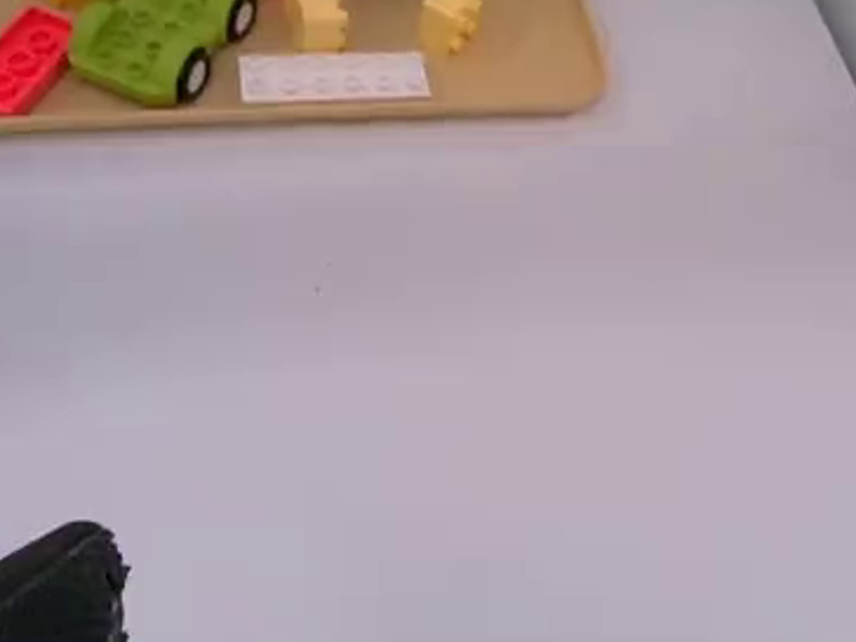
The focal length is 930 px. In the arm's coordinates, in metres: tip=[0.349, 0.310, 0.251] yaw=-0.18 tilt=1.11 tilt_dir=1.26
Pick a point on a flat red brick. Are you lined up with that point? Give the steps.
Flat red brick: at (15, 64)
Where the gripper would land if it went straight down: below the picture
Gap right in the picture: about -0.202 m
Gap up in the picture: about 0.297 m
Picture right, in the arm's axes = (cos(yaw), sin(yaw)) = (cos(-0.18), sin(-0.18)) = (0.984, -0.179)
Picture up, in the arm's axes = (-sin(yaw), cos(yaw)) = (0.179, 0.984)
Move = gap right * picture right + gap up * picture up = -0.202 * (0.984, -0.179) + 0.297 * (0.179, 0.984) = (-0.146, 0.328) m
Target = tip + move = (0.349, 0.310) + (-0.146, 0.328) = (0.203, 0.638) m
Length of the move = sqrt((-0.146)^2 + 0.328^2) = 0.359 m
Lined up (within 0.02 m)? 0.359 >= 0.02, so no
